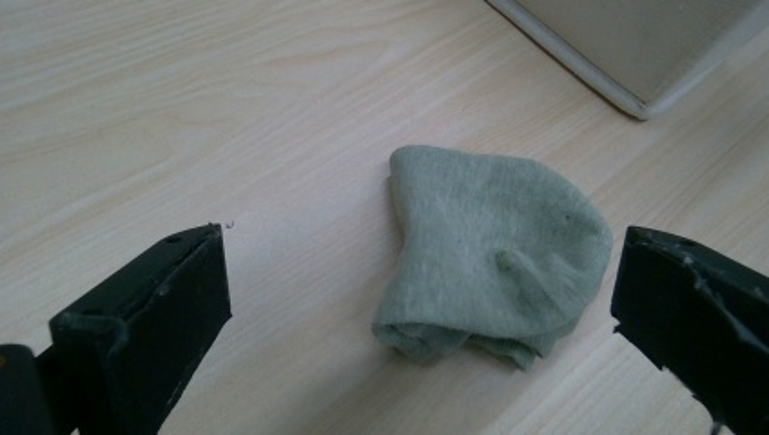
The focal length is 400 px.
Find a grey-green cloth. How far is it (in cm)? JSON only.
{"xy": [496, 285], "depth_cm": 13.5}
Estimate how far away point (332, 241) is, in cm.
16.4
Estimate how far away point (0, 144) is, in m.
0.166
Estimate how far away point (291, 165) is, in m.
0.178
